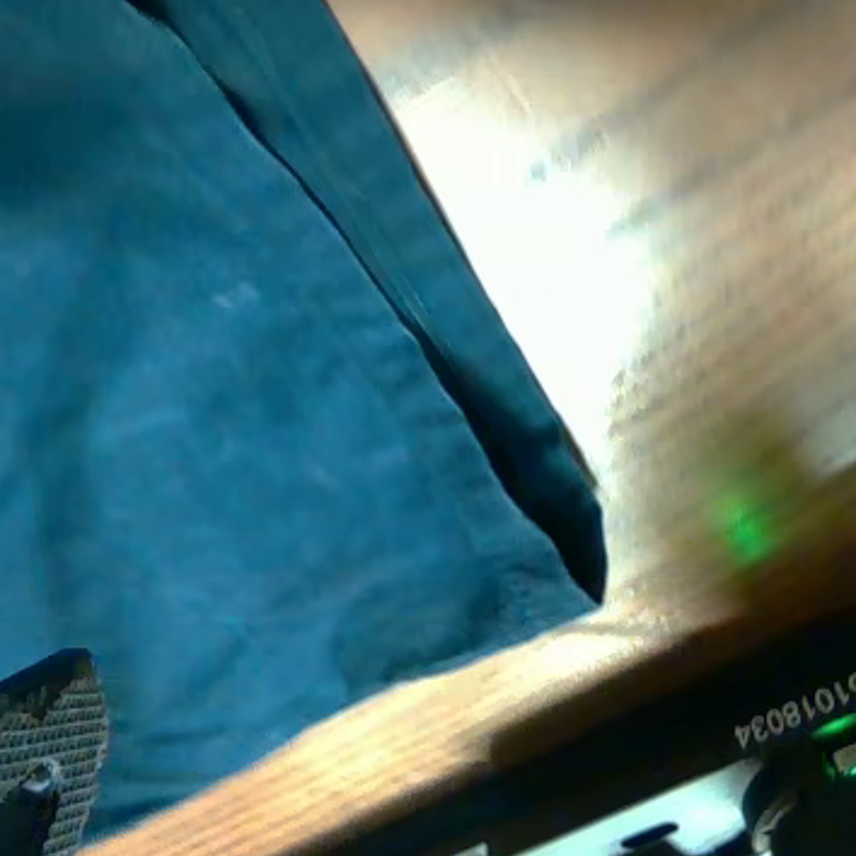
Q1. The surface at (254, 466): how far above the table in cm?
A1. Its height is 0.0 centimeters.

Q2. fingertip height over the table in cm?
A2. The drop is 7.3 centimeters.

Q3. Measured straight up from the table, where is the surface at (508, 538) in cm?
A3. Its height is 1.9 centimeters.

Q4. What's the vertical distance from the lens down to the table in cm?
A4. It's 13.2 centimeters up.

